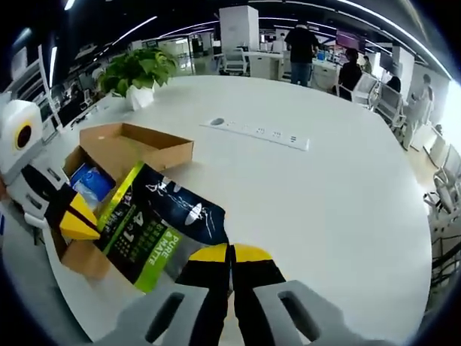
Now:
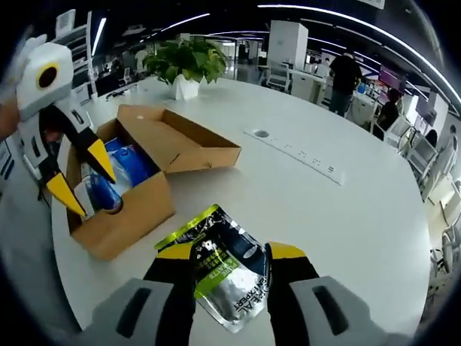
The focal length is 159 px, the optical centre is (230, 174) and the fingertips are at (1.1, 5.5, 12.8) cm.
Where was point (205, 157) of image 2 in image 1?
[160, 160]
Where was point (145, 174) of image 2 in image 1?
[109, 190]
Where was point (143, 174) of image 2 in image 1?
[108, 191]
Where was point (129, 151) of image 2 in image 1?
[93, 173]
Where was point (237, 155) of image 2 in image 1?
[191, 149]
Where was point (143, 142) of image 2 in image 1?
[103, 162]
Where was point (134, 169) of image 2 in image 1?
[99, 188]
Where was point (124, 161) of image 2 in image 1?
[90, 183]
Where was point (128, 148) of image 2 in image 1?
[92, 171]
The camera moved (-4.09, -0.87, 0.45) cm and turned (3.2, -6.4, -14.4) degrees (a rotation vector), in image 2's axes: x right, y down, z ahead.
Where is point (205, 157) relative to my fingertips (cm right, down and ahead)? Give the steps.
Same point in image 1: (160, 160)
Lens distortion: too large to triangulate
Estimated depth ≈ 22.5 cm
Right of the camera = (x - centre x) × depth / focal length = (205 - 230) × 22.5 / 159 = -3.5 cm
Down from the camera = (y - centre y) × depth / focal length = (157 - 174) × 22.5 / 159 = -2.4 cm
Offset = (right, down, depth) - fingertips = (-3.5, -2.4, 22.5) - (1.1, 5.5, 12.8) = (-4.6, -7.9, 9.7) cm
If I closed now, would that point be between the fingertips? no
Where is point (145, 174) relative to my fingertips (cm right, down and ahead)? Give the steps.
Same point in image 1: (109, 190)
Lens distortion: too large to triangulate
Estimated depth ≈ 21.2 cm
Right of the camera ≈ -12.6 cm
Down from the camera ≈ -0.1 cm
Offset = (right, down, depth) - fingertips = (-12.6, -0.1, 21.2) - (1.1, 5.5, 12.8) = (-13.7, -5.6, 8.4) cm
If I closed now, would that point be between the fingertips? no
